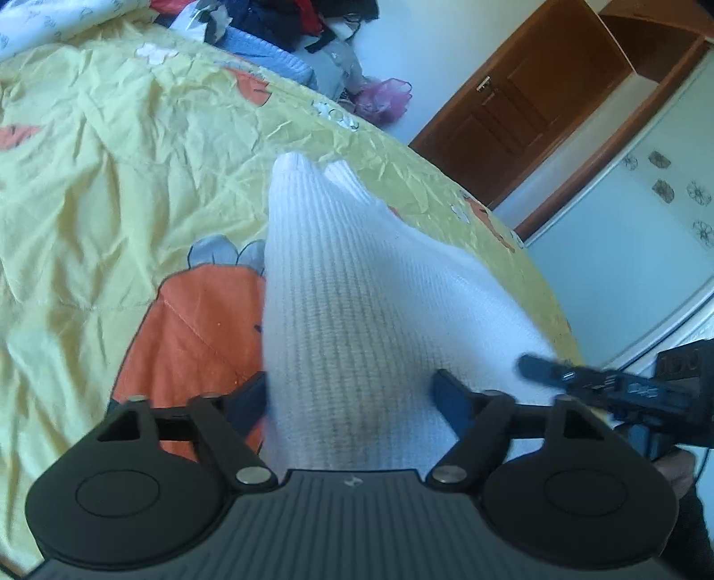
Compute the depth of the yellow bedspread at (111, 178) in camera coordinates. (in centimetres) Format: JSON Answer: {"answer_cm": 18.2}
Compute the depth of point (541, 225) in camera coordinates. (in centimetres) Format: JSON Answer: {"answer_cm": 138.2}
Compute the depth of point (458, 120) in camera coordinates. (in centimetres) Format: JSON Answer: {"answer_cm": 206.0}
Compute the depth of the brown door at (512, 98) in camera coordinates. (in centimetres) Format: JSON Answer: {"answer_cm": 189.1}
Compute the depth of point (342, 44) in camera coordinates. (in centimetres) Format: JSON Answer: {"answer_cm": 142.1}
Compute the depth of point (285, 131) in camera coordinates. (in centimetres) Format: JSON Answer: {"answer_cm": 38.2}
